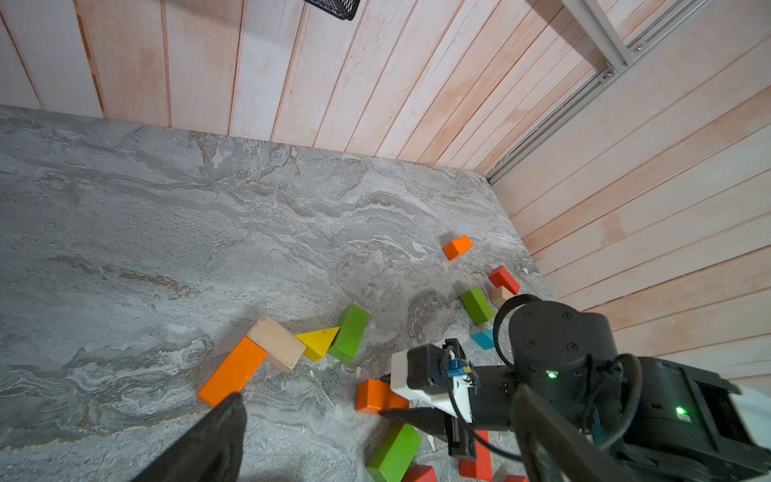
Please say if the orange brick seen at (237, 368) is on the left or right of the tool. Looks like left.
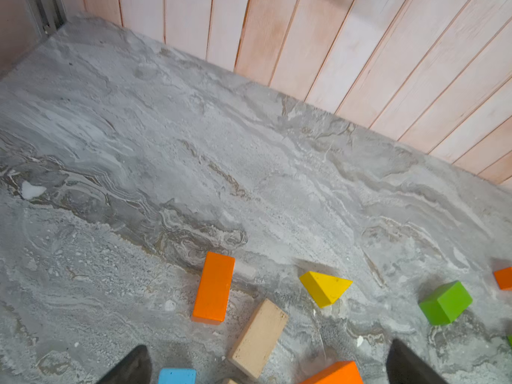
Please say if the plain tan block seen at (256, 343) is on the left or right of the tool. Looks like left.
